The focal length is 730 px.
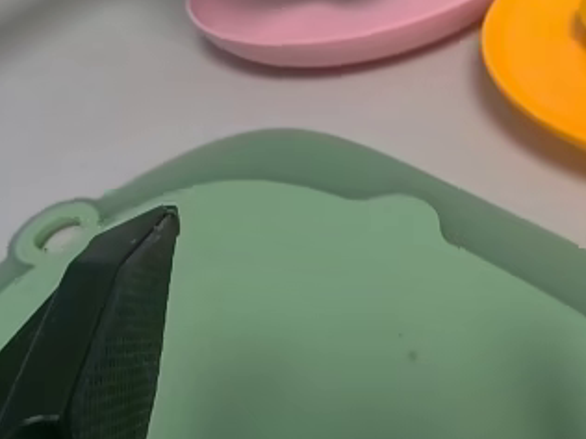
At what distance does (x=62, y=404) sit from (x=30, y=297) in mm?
204

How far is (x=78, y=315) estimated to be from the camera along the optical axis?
0.311 feet

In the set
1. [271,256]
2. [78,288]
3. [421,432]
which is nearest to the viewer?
[78,288]

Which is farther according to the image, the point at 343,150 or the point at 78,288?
the point at 343,150

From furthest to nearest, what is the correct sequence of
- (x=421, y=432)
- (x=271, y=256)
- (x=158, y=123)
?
1. (x=158, y=123)
2. (x=271, y=256)
3. (x=421, y=432)

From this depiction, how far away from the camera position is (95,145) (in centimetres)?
35.1

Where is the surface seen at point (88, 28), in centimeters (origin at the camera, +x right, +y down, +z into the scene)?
(-12.9, -12.1, 46.4)

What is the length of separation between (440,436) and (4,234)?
0.680 feet

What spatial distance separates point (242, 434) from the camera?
0.210m

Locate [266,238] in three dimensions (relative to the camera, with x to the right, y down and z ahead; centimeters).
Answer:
(-0.9, 0.7, 26.8)

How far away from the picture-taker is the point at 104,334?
9.4 centimetres

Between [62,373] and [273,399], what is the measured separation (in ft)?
0.447

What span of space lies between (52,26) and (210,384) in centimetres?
33.6

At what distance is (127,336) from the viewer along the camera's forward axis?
0.338ft

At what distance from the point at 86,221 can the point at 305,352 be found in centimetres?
12.2

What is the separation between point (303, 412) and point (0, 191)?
202mm

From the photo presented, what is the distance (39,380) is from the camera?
85 mm

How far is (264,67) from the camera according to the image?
1.212 ft

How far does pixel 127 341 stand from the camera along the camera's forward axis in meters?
0.103

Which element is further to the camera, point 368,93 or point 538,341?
point 368,93

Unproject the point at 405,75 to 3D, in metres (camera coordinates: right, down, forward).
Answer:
(0.052, -0.067, 0.331)

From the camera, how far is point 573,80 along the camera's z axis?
280mm

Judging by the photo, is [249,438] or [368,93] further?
[368,93]
